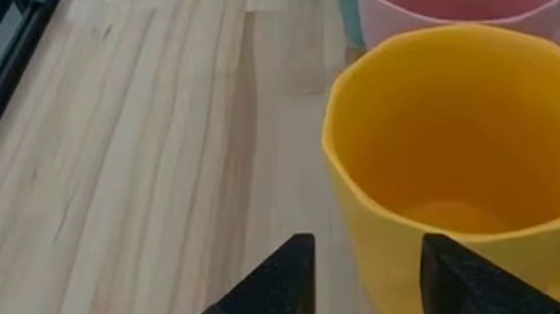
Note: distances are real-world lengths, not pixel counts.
Straight-line distance, the point at (68, 304) to the point at (124, 94): 24.6 centimetres.
From the camera's viewpoint, the farther of the point at (378, 57) and the point at (396, 239) is the point at (378, 57).
Depth-wise, of the point at (191, 9) and the point at (126, 152), the nearer is the point at (126, 152).
